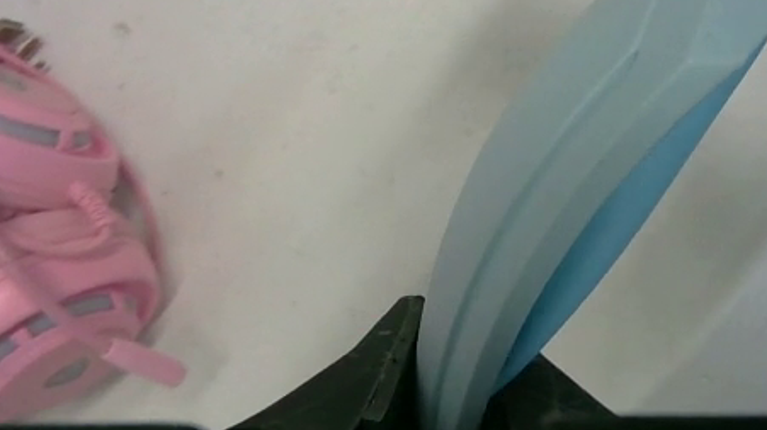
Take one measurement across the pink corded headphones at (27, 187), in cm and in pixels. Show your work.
True size ≈ 17.6 cm
Edges: (3, 21), (59, 402)
Size in pixels = √((59 - 3)² + (402 - 21)²) = 385 px
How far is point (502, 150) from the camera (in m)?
0.10
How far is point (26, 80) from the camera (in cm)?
27.7
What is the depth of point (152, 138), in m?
0.32
